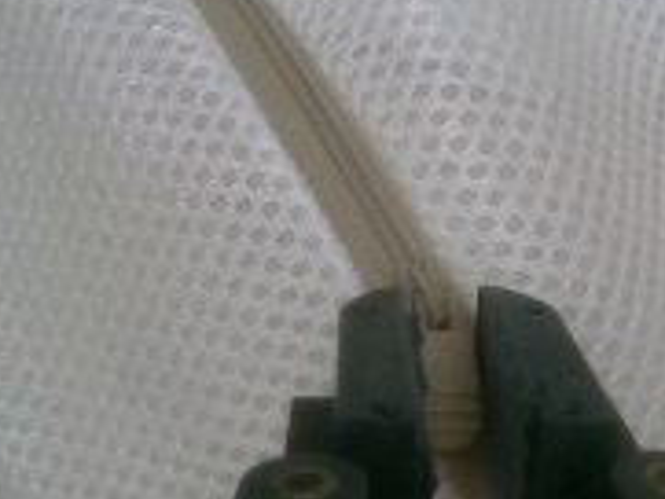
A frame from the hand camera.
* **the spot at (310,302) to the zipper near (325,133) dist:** 1.2 inches
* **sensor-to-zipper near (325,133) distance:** 4.8 inches
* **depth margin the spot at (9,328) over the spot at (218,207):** 0.9 inches
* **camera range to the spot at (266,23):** 5.4 inches
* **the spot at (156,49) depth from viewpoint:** 4.9 inches
